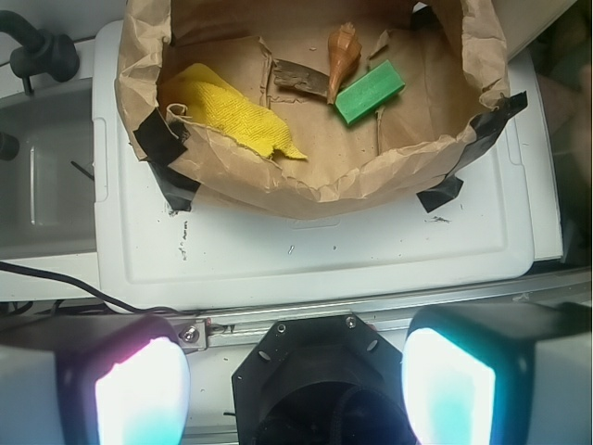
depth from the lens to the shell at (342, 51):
263 mm
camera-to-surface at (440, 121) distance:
273 mm
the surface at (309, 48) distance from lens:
286 mm
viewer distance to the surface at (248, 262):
276 mm
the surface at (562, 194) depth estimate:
276 mm
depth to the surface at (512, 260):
270 mm
